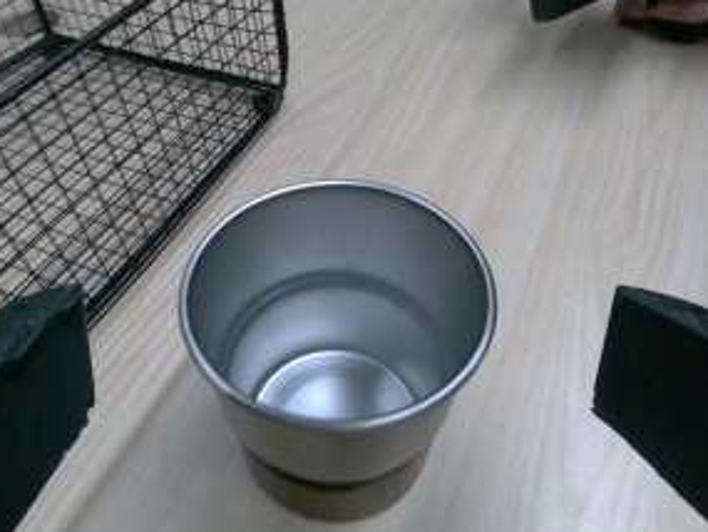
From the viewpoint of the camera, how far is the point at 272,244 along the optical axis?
0.557 ft

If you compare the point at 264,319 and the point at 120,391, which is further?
the point at 120,391

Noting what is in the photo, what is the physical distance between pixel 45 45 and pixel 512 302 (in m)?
0.370

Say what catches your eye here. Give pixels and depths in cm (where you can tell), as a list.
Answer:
- basket [276,31]
- cup [341,331]: 20.6 cm

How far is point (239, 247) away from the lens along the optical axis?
160 mm

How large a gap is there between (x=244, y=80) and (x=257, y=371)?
0.215 meters

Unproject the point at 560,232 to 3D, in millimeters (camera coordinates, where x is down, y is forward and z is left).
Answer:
(-16, 269, -97)

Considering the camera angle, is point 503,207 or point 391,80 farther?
point 391,80

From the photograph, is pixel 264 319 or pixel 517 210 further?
pixel 517 210

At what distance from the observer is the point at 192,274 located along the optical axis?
13.9 cm

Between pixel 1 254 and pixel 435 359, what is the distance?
0.709 ft

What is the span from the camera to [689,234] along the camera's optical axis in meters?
0.270

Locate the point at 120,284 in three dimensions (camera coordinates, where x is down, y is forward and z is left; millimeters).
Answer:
(8, 235, 106)

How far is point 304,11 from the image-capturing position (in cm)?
42.1

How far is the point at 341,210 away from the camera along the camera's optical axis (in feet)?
0.553

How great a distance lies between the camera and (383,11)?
0.419m

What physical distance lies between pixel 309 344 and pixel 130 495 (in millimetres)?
84

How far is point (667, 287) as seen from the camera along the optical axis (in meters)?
0.249
